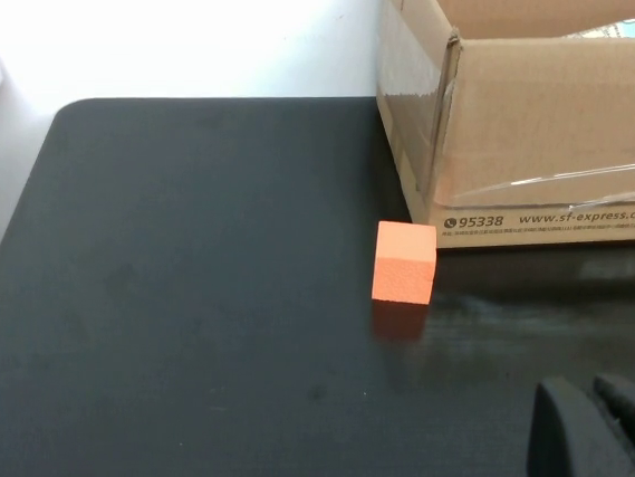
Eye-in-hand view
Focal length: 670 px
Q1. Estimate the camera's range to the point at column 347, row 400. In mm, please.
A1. 366

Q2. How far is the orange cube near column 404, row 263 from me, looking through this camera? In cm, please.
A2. 41.0

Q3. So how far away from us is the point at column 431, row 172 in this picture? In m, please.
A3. 0.425

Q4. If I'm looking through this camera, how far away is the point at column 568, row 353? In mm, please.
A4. 395

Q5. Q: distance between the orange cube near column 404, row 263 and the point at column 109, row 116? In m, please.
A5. 0.336

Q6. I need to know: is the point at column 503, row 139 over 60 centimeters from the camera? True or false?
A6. false

